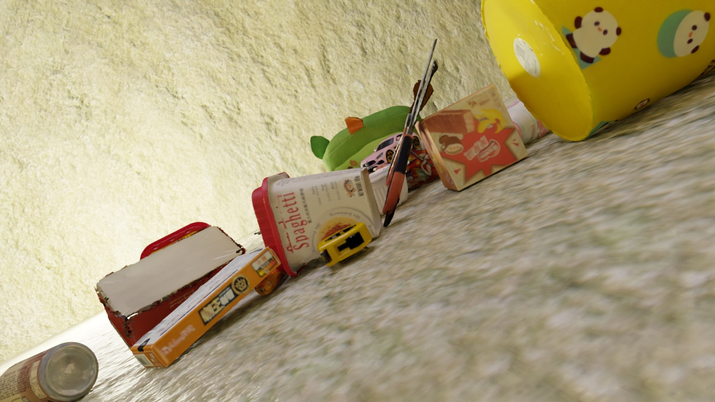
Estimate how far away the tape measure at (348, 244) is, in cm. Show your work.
Edges: (321, 256), (368, 230)
Real span across the view ≈ 5.5 cm
Span in the image = √((368 − 321)² + (256 − 230)²) = 54 px
Focal length ≈ 510 px
Distance = focal length × real span / span in the image = 510 × 5.5 / 54 = 51.9 cm
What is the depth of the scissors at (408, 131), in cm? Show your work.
Edges: (436, 41), (384, 218)
Real span across the view ≈ 21.8 cm
Span in the image = √((436 − 384)² + (218 − 41)²) = 184 px
Distance = focal length × real span / span in the image = 510 × 21.8 / 184 = 60.4 cm
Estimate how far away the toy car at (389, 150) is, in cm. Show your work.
Edges: (360, 163), (418, 136)
Real span across the view ≈ 9.6 cm
Span in the image = √((418 − 360)² + (163 − 136)²) = 64 px
Distance = focal length × real span / span in the image = 510 × 9.6 / 64 = 76.5 cm
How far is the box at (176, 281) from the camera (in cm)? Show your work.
Edges: (109, 322), (222, 229)
Real span across the view ≈ 18.0 cm
Span in the image = √((222 − 109)² + (322 − 229)²) = 146 px
Distance = focal length × real span / span in the image = 510 × 18.0 / 146 = 62.9 cm
